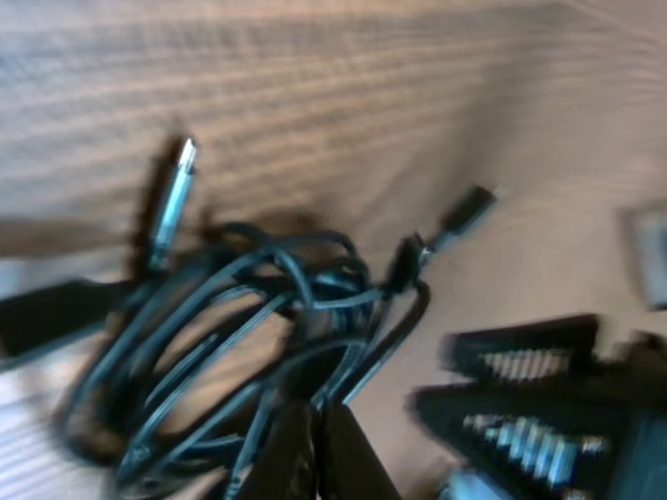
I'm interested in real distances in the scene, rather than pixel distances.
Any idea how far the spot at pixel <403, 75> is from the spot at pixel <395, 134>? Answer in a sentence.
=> The spot at pixel <403, 75> and the spot at pixel <395, 134> sit about 0.9 inches from each other.
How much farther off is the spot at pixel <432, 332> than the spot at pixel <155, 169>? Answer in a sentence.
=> Behind the spot at pixel <155, 169>, at a greater camera distance, sits the spot at pixel <432, 332>, by 7.9 inches.
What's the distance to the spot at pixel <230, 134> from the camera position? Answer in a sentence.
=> The spot at pixel <230, 134> appears at a camera distance of 5.8 inches.
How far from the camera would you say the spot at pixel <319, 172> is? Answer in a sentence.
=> The camera depth at the spot at pixel <319, 172> is 7.2 inches.
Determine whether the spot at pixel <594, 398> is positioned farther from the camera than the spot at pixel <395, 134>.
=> no
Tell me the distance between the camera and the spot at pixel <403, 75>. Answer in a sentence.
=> The spot at pixel <403, 75> lies at roughly 7.6 inches from the camera.
